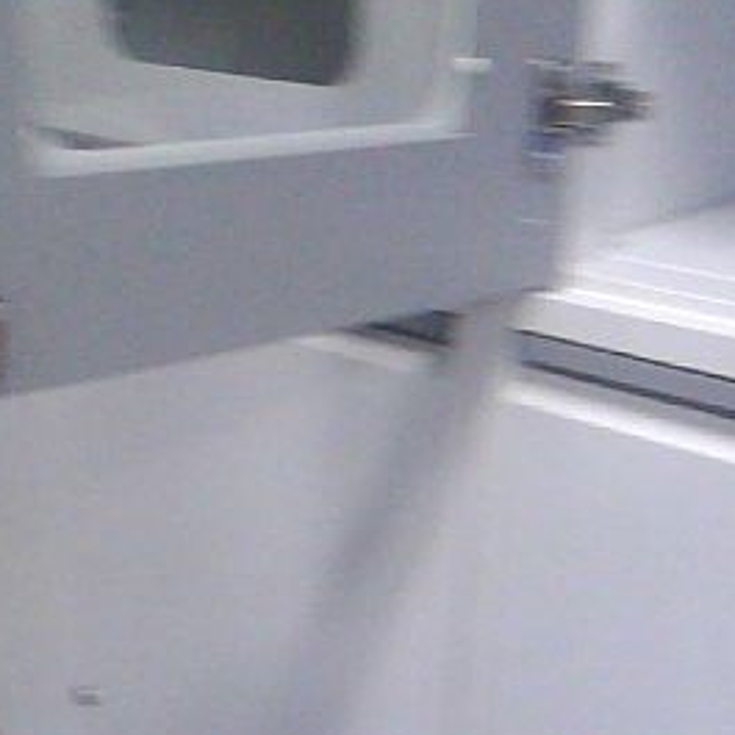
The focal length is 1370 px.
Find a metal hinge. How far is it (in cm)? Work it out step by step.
Position in the image: (583, 101)
Endpoints: (590, 141), (592, 64)
Size in pixels = √((592 − 590)² + (141 − 64)²) = 77 px
Real size ≈ 4.4 cm
Distance = focal length × real size ÷ size in pixels = 1370 × 4.4 ÷ 77 = 78.3 cm
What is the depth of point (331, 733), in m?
1.03
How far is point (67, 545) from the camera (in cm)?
118.6
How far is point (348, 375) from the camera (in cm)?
92.4
